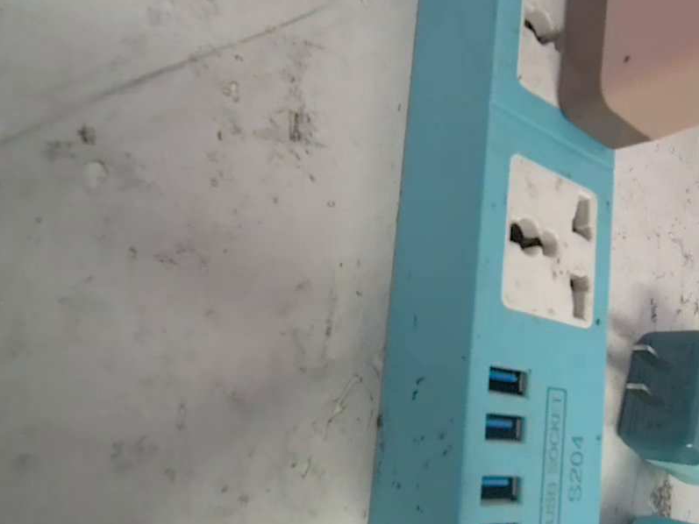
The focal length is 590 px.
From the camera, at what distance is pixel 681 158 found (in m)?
0.24

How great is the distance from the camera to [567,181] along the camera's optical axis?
0.476 feet

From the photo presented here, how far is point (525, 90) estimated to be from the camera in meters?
0.14

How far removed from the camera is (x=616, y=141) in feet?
0.49

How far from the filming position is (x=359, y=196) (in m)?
0.15

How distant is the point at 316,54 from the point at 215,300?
0.197ft

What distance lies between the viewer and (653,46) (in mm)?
124

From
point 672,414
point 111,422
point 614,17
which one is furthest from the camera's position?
point 672,414

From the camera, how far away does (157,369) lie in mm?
119

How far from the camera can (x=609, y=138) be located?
0.486ft

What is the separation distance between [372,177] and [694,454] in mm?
134

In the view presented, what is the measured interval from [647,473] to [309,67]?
0.18 meters

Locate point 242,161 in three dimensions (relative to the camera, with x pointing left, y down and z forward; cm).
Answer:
(2.2, -2.0, 13.3)

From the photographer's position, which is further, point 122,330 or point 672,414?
point 672,414

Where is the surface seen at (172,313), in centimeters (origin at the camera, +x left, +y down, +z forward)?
(3.4, 1.0, 12.1)

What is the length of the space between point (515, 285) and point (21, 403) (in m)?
0.10

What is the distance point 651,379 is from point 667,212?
0.234 ft

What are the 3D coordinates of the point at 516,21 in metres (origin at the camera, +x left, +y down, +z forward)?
(-0.040, -0.053, 0.140)

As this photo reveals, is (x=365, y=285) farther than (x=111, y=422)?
Yes

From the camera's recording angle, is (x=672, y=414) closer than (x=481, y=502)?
No

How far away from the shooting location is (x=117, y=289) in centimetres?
11.7

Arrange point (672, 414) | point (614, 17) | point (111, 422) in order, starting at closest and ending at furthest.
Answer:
point (111, 422) → point (614, 17) → point (672, 414)

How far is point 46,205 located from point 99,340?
0.02 meters
